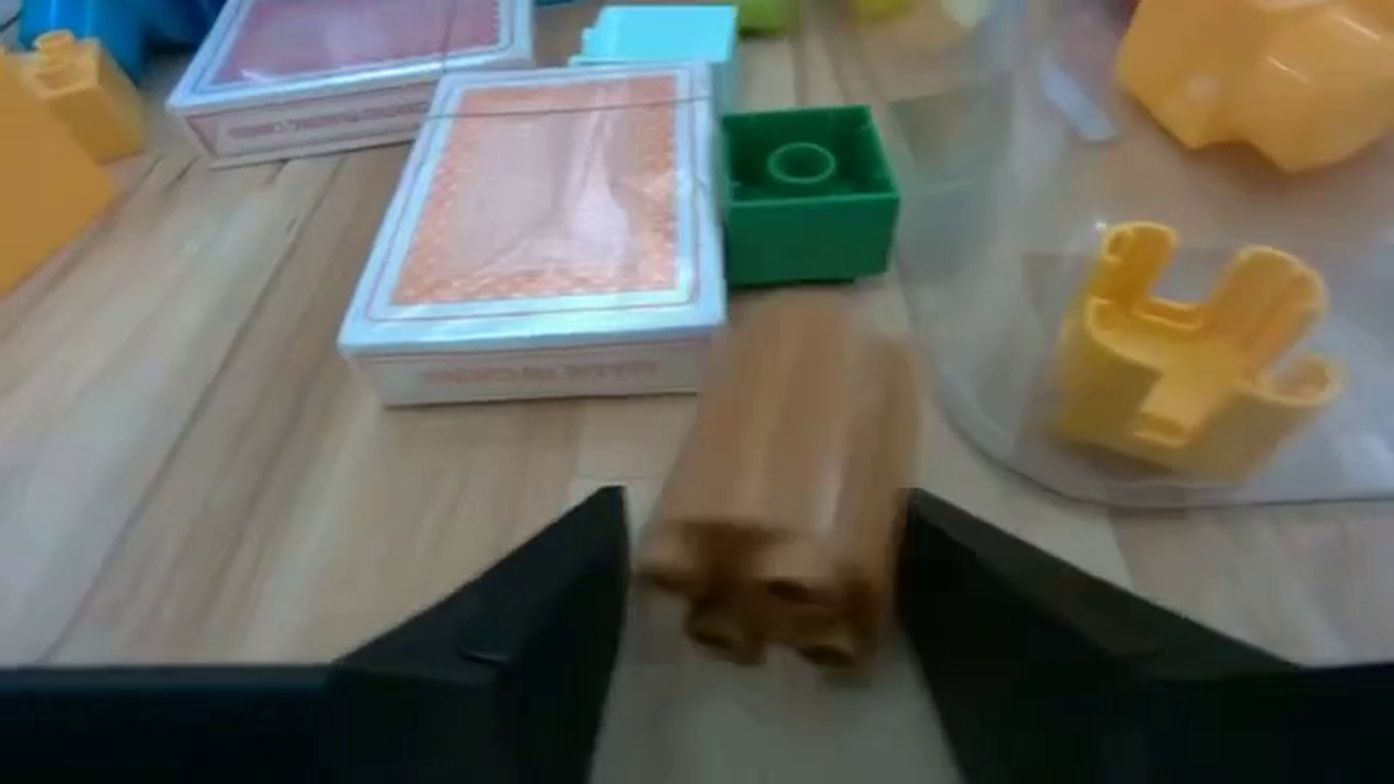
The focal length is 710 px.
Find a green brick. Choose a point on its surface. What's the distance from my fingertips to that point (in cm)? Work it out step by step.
Where the fingertips would meet: at (767, 522), depth ≈ 11.0 cm
Green brick: at (806, 192), depth ≈ 13.5 cm
Ahead = object depth - fingertip depth = 13.5 - 11.0 = 2.5 cm
Right of the fingertips ≈ 1.0 cm
Down from the fingertips ≈ -5.9 cm
Distance = √(ahead² + right² + down²) = √(2.5² + 1.0² + (-5.9)²) = 6.5 cm
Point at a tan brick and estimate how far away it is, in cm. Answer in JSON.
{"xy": [785, 491], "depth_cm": 9.2}
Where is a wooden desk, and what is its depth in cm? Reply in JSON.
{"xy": [242, 523], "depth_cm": 12.0}
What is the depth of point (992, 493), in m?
0.116
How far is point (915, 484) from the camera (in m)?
0.117
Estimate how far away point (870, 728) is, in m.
0.095
